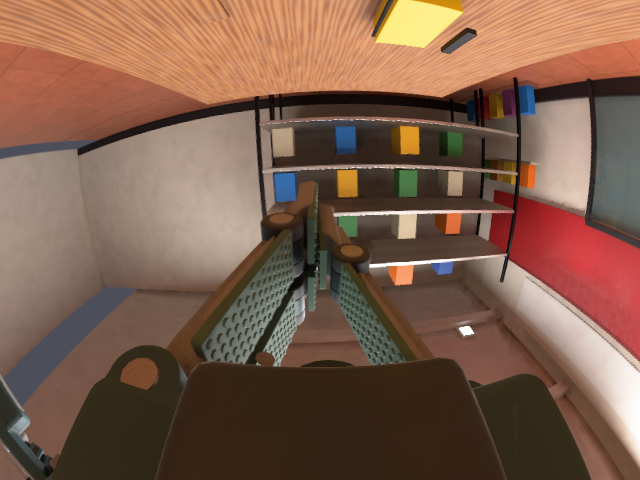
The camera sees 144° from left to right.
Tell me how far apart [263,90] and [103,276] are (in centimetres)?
669.4

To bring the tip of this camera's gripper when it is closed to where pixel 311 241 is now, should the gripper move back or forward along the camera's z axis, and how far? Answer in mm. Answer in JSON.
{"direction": "back", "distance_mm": 50}

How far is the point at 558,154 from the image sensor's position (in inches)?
77.31

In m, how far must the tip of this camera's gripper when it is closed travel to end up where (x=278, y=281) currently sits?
0.080

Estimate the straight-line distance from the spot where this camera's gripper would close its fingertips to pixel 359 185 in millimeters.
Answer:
3013

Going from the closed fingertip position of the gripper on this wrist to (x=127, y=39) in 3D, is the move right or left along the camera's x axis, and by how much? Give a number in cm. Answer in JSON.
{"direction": "left", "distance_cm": 34.8}

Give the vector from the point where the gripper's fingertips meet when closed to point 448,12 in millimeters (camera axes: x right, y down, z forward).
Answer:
(185, -318, 48)

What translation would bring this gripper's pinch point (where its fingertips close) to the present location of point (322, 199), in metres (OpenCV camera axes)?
(0.033, -0.497, 2.949)

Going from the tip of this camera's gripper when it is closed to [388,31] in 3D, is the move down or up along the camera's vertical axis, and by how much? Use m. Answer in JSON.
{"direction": "up", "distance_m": 0.346}

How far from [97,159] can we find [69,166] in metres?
0.840

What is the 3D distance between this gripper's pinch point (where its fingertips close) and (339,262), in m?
0.061

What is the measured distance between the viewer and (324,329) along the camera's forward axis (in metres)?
3.664

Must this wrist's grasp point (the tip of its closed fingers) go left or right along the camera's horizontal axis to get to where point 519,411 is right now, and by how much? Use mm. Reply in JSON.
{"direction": "right", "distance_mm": 42}

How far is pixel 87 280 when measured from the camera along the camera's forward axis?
164.39 inches

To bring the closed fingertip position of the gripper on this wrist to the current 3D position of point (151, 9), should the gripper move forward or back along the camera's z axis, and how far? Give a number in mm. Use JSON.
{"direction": "forward", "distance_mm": 33}

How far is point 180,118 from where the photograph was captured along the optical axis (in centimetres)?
371.1

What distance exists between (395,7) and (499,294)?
4.360m

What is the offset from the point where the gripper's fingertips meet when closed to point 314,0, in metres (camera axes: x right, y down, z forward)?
(-0.006, -0.381, 0.105)

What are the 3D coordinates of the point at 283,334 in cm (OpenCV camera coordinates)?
(-1.7, 4.4, 11.1)

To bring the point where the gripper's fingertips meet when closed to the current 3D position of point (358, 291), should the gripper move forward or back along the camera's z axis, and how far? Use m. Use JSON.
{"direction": "back", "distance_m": 0.076}
